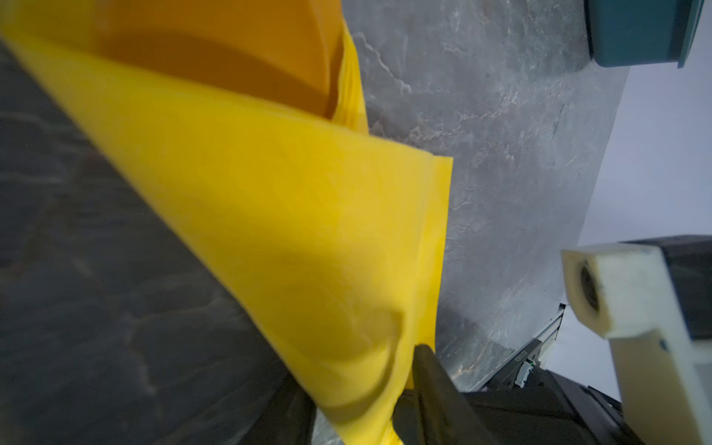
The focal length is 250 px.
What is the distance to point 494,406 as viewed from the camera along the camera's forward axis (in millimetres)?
116

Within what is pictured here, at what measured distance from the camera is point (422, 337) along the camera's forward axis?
14.1 cm

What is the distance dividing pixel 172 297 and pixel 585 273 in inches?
5.69

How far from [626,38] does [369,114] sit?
0.944ft

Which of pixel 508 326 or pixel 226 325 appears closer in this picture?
pixel 226 325

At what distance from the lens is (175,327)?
0.215 ft

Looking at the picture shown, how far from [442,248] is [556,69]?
18.6 cm

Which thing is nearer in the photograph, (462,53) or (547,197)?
(462,53)

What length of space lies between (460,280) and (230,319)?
0.144 m

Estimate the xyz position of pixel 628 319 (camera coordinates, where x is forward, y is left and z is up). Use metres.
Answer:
(0.089, -0.096, -0.034)

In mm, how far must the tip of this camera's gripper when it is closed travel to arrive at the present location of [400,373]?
30

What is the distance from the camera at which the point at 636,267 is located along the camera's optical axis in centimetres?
8.8

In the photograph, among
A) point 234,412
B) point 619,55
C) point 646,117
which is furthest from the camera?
point 646,117

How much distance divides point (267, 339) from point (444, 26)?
0.444 ft

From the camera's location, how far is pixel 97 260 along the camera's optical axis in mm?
53

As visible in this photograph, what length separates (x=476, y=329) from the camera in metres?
0.210

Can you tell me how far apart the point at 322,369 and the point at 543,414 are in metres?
0.105

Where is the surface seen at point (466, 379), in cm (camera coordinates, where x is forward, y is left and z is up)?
(22.1, -9.4, -13.2)

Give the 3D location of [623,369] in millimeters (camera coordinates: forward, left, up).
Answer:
(104, -109, -59)

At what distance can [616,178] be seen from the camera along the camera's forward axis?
0.492 m

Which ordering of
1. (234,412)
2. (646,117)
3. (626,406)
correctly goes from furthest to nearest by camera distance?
(646,117) → (626,406) → (234,412)

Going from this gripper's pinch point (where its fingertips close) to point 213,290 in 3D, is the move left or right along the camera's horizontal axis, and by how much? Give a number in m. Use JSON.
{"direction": "left", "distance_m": 0.040}

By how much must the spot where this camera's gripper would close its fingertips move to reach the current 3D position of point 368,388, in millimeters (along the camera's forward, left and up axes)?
(3, -4, -11)

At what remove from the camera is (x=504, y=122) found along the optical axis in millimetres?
164

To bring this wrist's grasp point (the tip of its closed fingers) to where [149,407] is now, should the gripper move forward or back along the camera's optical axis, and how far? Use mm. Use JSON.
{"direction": "back", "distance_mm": 29}

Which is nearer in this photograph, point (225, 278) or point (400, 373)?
point (225, 278)

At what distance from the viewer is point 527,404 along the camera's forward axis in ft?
0.381
